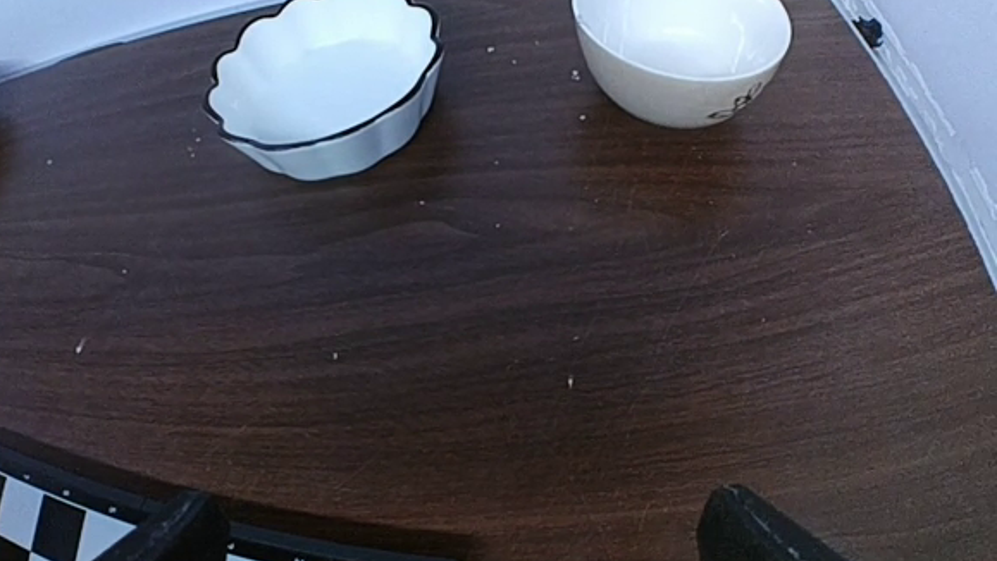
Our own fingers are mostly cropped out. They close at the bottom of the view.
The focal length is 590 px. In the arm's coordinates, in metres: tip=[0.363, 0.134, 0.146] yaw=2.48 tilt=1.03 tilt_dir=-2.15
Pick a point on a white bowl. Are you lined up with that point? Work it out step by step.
White bowl: pixel (684, 35)
Where the gripper would land, going straight down: (514, 559)
Offset right in the picture ≈ 0.122 m
Offset up in the picture ≈ 0.262 m
Picture right, in the arm's axes = (cos(yaw), sin(yaw)) = (cos(2.48), sin(2.48)) = (-0.789, 0.614)
Picture up, in the arm's axes = (-sin(yaw), cos(yaw)) = (-0.614, -0.789)
Move = offset right × picture right + offset up × picture up = 0.122 × (-0.789, 0.614) + 0.262 × (-0.614, -0.789) = (-0.257, -0.132) m
Target = tip + move = (0.363, 0.134) + (-0.257, -0.132) = (0.106, 0.002) m
Distance to move = √((-0.257)² + (-0.132)²) = 0.289 m
Lined up (within 0.02 m)? 0.289 ≥ 0.02, so no
